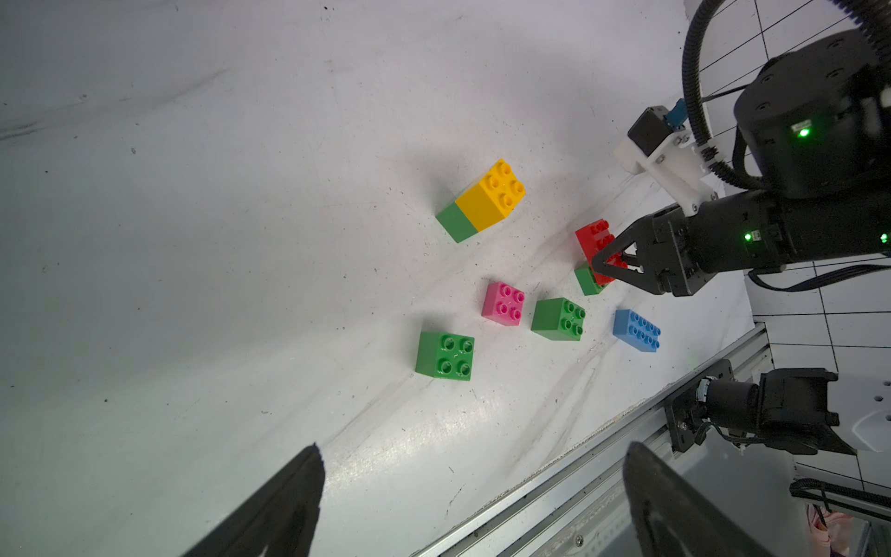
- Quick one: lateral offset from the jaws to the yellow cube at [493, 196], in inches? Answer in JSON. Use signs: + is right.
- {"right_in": 0.9}
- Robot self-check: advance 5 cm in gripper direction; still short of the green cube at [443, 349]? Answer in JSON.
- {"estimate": true}
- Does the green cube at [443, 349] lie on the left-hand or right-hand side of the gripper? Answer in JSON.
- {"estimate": "left"}
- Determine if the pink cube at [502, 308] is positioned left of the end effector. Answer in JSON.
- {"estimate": false}
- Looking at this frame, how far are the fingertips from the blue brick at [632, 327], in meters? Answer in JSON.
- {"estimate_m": 0.350}
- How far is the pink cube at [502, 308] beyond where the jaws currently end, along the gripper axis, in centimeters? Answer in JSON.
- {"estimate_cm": 18.3}
